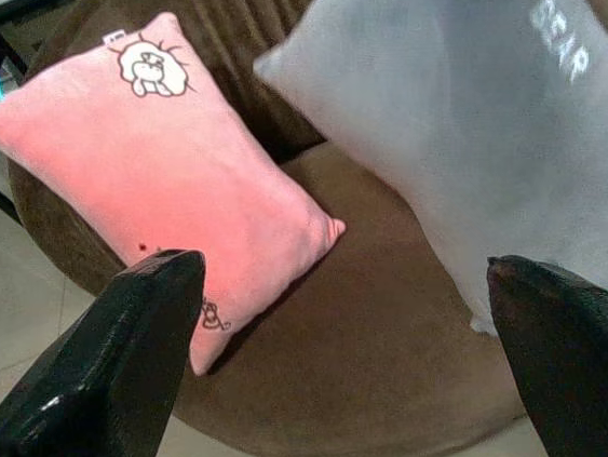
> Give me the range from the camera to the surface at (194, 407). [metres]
I'd estimate 0.564 m.
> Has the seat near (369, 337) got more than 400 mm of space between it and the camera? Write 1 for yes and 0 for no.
1
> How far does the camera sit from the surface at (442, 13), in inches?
Approximately 12.5 in.
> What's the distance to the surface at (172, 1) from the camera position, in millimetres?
About 640 mm from the camera.
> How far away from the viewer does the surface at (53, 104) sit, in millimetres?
It's roughly 482 mm from the lens.
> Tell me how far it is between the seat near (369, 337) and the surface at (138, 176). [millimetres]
Best guess: 327 mm.
